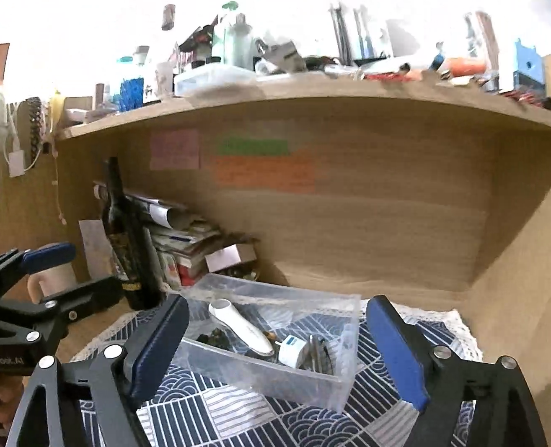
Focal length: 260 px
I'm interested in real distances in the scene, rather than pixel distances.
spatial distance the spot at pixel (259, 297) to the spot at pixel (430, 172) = 0.35 meters
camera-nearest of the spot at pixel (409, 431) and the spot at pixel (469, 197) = The spot at pixel (409, 431)
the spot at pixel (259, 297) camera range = 0.43 meters
